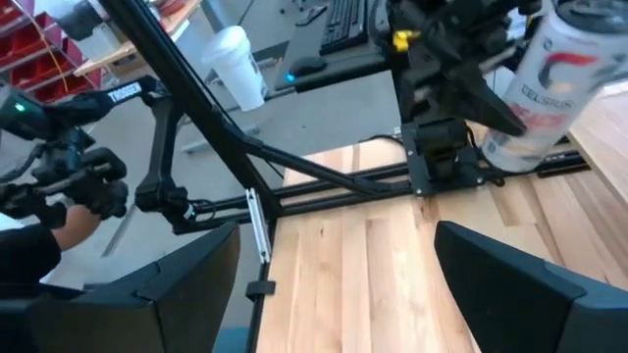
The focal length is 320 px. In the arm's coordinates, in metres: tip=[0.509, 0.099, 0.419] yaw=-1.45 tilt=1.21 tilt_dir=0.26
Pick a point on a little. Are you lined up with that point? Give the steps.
Little: at (549, 74)
Spot straight below the gripper: below the image
Error right in the image ≈ 0.141 m
Error up in the image ≈ 0.139 m
Image right, in the arm's axes = (cos(yaw), sin(yaw)) = (cos(-1.45), sin(-1.45)) = (0.121, -0.993)
Image up, in the arm's axes = (-sin(yaw), cos(yaw)) = (0.993, 0.121)
Move = error right × image right + error up × image up = 0.141 × (0.121, -0.993) + 0.139 × (0.993, 0.121) = (0.155, -0.123) m
Goal = tip + move = (0.509, 0.099) + (0.155, -0.123) = (0.664, -0.024) m
Distance to move = √(0.155² + (-0.123)²) = 0.198 m
Lined up (within 0.02 m)? 0.198 ≥ 0.02, so no
